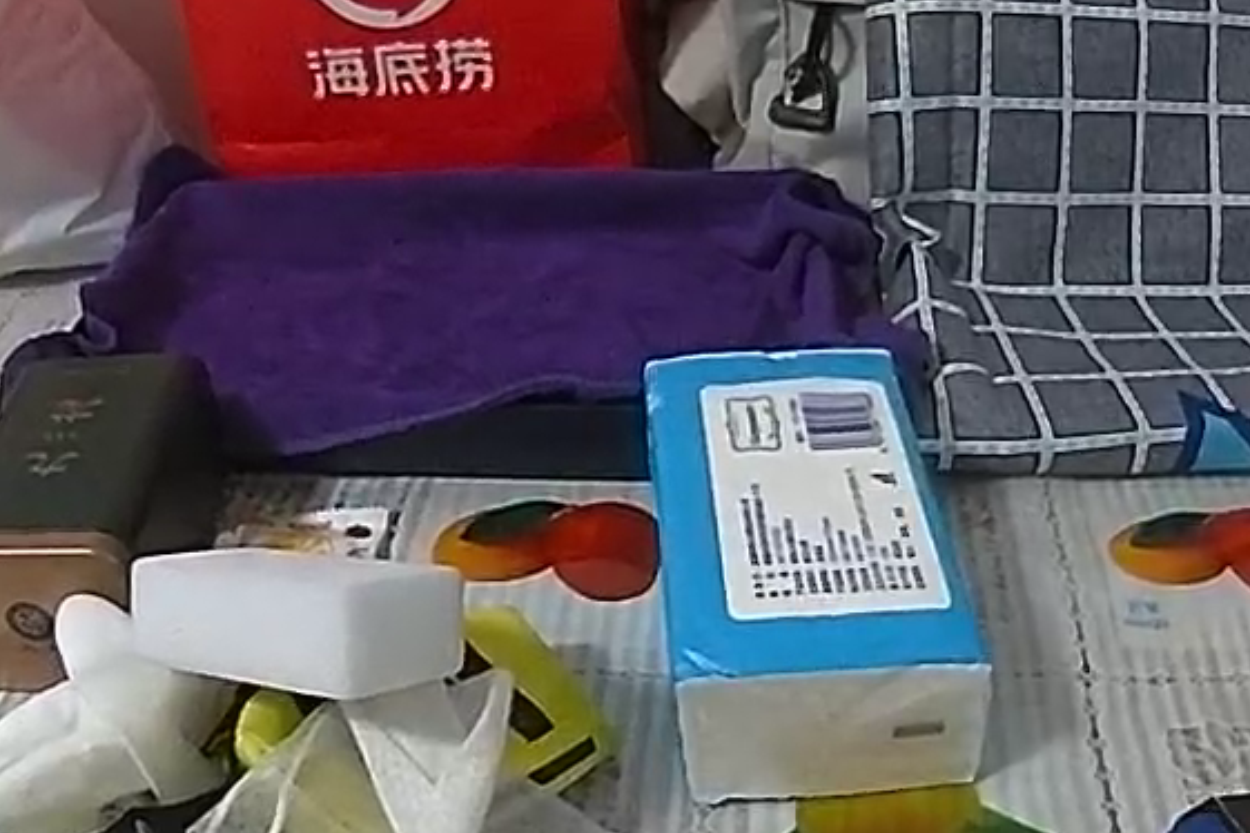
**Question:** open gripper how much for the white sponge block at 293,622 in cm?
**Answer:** roughly 4cm

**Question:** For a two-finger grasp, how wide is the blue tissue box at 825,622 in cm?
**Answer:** roughly 9cm

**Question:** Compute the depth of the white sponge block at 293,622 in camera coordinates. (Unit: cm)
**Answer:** roughly 34cm

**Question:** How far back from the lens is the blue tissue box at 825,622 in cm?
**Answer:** roughly 37cm

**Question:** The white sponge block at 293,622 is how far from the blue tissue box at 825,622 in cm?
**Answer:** roughly 15cm

